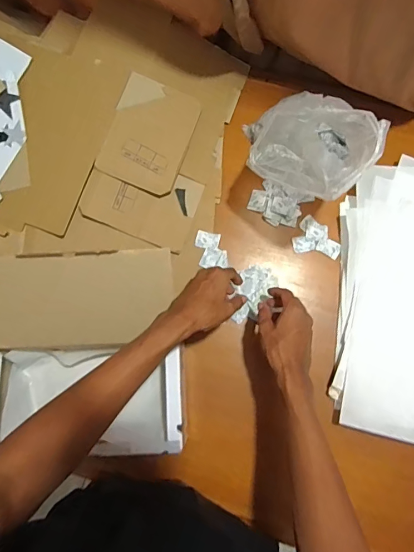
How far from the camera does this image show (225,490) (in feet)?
2.171

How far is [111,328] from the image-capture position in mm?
595

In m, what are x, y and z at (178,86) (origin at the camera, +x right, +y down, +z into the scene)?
(-0.052, -0.345, 0.713)

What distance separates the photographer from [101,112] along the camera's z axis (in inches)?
25.97

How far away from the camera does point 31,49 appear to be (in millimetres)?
681

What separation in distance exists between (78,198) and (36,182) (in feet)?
0.250

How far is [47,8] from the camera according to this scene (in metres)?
0.749

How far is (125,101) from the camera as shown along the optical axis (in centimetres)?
66.9

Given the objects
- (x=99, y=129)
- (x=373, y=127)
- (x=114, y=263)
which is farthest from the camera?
(x=99, y=129)

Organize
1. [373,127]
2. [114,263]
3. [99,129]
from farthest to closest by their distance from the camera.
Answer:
[99,129], [114,263], [373,127]

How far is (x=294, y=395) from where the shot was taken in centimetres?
51.4

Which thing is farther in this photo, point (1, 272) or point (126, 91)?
point (126, 91)

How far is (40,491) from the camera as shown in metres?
0.397

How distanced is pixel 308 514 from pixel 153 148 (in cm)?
55.4

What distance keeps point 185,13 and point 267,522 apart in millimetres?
851

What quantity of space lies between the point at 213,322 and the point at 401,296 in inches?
13.75

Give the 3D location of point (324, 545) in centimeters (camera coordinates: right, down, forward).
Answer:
(11.4, 26.1, 42.6)

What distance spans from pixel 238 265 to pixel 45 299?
0.318 m

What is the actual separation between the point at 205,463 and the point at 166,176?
472 mm

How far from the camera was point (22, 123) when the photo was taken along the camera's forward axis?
2.181 feet

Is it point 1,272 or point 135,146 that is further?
point 135,146

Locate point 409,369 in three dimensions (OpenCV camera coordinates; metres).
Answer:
(0.320, 0.146, 0.663)
